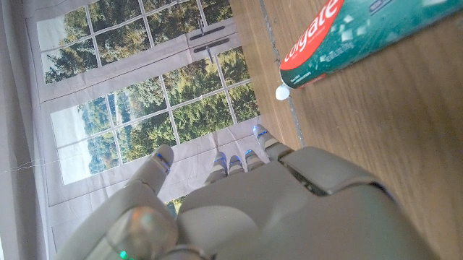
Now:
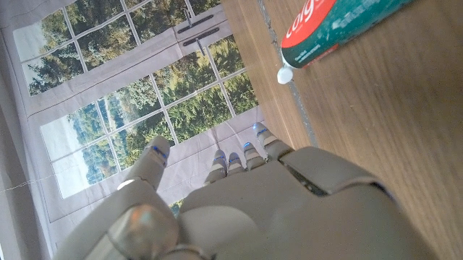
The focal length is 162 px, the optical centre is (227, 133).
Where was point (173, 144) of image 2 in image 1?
[174, 143]
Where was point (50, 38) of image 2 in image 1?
[70, 32]
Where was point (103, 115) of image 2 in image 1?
[111, 109]
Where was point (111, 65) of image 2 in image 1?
[124, 63]
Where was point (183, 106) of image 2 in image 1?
[188, 109]
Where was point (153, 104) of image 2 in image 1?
[159, 103]
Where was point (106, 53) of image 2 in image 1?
[121, 52]
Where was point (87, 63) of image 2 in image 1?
[102, 58]
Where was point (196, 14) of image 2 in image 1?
[209, 24]
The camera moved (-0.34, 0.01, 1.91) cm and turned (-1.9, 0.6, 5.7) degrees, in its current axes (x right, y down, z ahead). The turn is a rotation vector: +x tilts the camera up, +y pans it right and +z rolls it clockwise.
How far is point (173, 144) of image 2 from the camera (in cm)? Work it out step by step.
In image 1: (174, 143)
Lens distortion: small
With the camera's turn undone = (174, 143) rotated by (1.9, -0.6, -5.7) degrees = (173, 143)
Parallax in y = 143 − 144 = -1 px, too small to triangulate
Depth ≈ 51.1 cm
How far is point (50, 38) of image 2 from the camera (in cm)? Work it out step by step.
In image 1: (70, 32)
Lens distortion: small, but non-square pixels can throw off triangulation
Depth ≈ 55.4 cm
